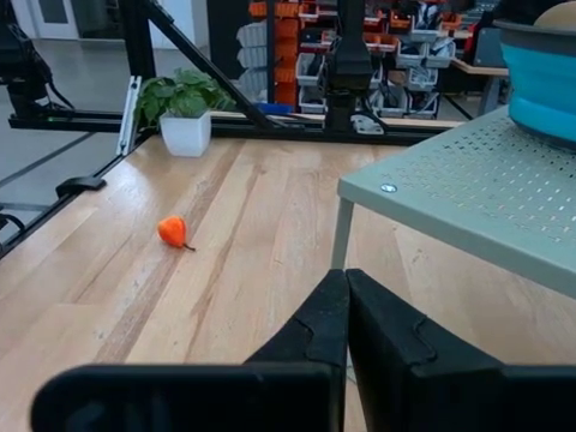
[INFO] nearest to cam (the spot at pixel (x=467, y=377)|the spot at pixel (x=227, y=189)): The spot at pixel (x=467, y=377)
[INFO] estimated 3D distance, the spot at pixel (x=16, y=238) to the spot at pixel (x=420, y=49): 2174 mm
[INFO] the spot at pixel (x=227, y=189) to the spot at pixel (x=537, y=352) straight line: 417 mm
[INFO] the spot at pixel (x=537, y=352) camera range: 309 mm
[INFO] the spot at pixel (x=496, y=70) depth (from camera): 2047 mm
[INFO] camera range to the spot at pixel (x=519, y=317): 342 mm
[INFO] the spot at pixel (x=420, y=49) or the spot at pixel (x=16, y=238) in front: The spot at pixel (x=16, y=238)
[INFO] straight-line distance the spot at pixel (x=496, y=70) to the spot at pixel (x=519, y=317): 2130 mm
